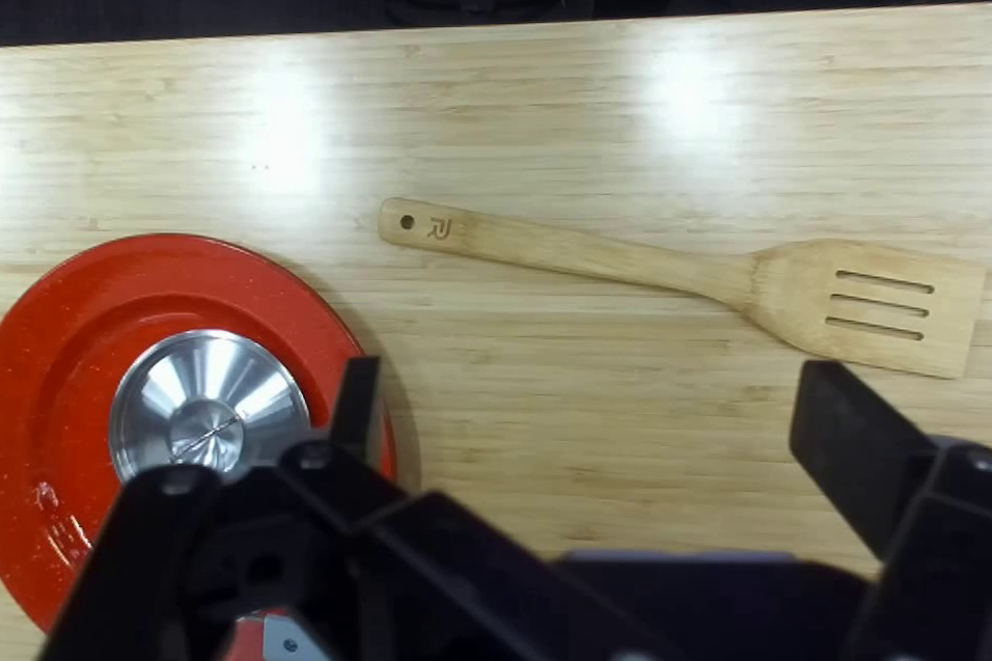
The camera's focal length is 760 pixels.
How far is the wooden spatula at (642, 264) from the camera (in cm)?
38.6
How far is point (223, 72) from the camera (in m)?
0.438
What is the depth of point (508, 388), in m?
0.417
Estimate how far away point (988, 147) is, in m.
0.377
